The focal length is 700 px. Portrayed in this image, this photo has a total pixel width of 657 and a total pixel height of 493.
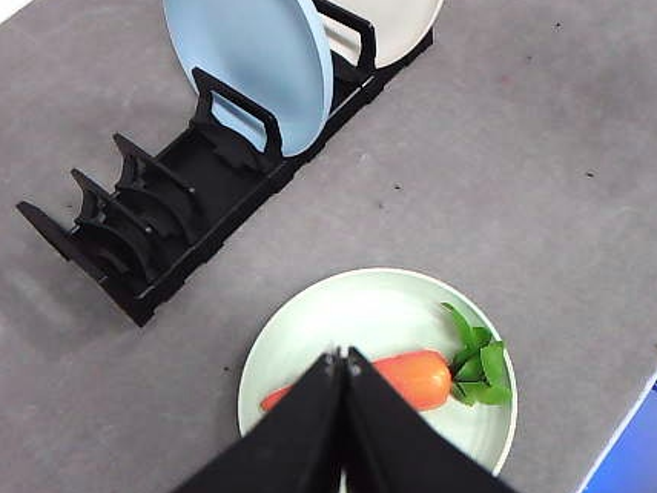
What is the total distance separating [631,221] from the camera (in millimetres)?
576

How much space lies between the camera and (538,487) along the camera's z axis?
48.0 centimetres

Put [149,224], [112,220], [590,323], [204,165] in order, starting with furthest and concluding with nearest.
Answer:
1. [204,165]
2. [112,220]
3. [149,224]
4. [590,323]

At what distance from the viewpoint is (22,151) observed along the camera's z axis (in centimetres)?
72.0

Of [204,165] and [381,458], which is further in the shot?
[204,165]

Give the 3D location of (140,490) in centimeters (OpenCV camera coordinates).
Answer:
(-13.8, 18.0, 52.2)

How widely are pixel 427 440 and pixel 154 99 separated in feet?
2.282

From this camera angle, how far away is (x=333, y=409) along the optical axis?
109 mm

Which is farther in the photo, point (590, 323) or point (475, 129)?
point (475, 129)

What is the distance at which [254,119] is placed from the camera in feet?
2.076

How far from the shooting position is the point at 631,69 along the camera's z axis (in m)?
0.660

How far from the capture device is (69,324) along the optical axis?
60.5 centimetres

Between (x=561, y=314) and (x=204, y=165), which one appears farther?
(x=204, y=165)

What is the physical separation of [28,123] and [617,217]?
0.590 meters

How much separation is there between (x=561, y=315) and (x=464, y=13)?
36.0 cm

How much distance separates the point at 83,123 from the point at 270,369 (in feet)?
1.178

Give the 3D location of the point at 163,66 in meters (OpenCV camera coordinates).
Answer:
(-0.180, -0.196, 0.760)

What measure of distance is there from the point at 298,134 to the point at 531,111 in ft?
0.733

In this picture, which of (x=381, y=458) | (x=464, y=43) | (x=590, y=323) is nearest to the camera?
(x=381, y=458)

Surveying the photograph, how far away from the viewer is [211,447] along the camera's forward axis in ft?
1.744

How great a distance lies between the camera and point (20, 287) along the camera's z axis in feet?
2.072

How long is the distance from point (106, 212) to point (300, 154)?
18.1 cm

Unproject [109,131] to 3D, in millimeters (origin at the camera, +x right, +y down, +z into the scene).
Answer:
(-225, -119, 720)
